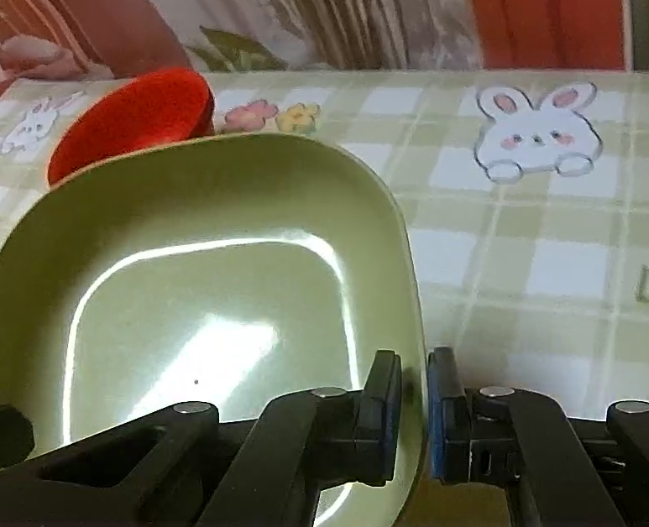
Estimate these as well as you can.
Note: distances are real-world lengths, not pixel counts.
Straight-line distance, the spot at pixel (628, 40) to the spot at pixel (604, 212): 15.3 centimeters.
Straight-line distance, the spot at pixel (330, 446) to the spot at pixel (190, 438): 2.5 centimeters.
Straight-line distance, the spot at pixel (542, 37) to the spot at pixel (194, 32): 31.0 centimeters.
